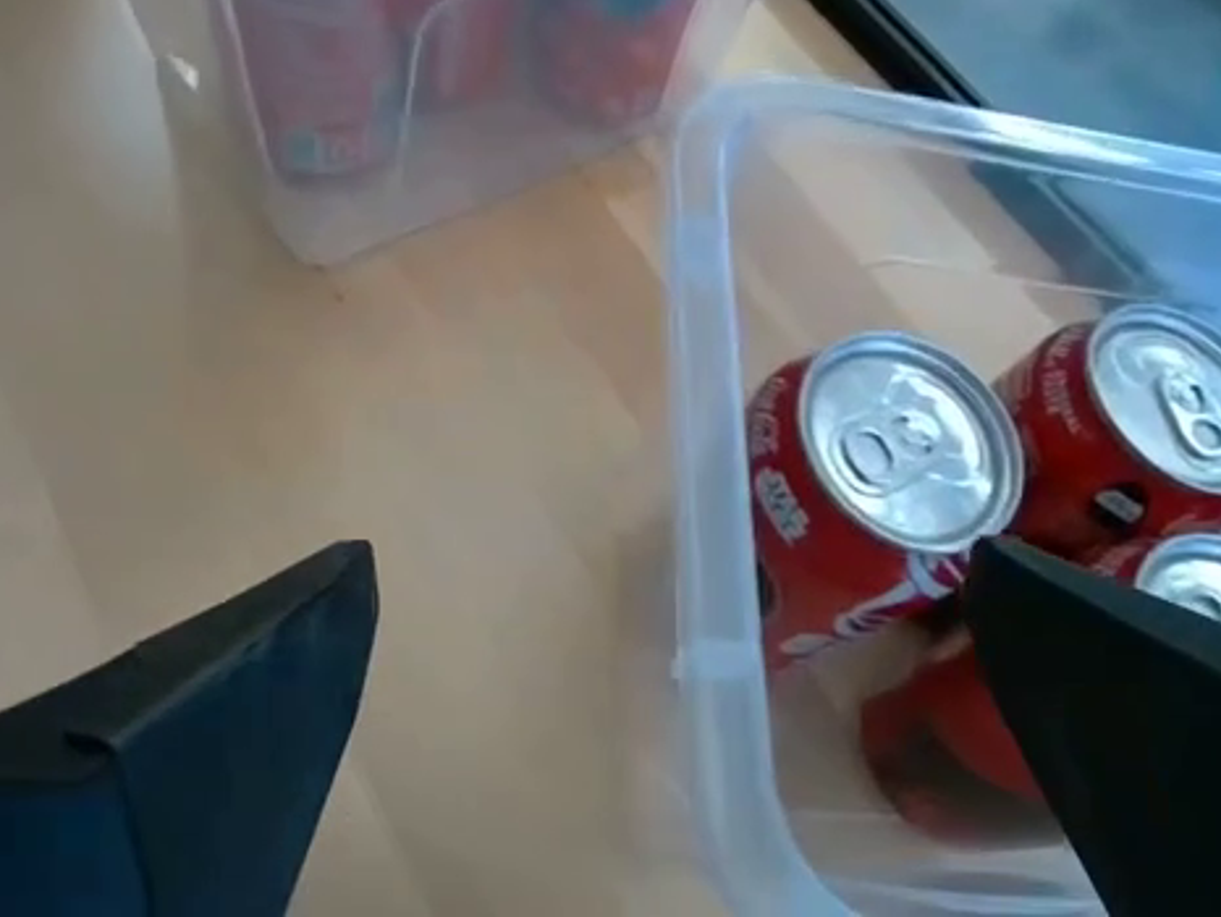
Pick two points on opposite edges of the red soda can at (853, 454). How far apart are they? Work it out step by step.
Physical size ≈ 6.0 cm
Opposite edges: (815, 355), (915, 611)
Size in the image = √((915 - 815)² + (611 - 355)²) = 275 px
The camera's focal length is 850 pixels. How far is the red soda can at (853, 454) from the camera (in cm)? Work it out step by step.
Depth = focal length × physical size / size in the image = 850 × 6.0 / 275 = 18.5 cm
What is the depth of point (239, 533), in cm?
27.4
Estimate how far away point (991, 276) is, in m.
0.400
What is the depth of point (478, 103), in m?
0.349
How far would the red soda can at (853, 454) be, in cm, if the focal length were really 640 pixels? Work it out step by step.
Depth = focal length × physical size / size in the image = 640 × 6.0 / 275 = 14.0 cm
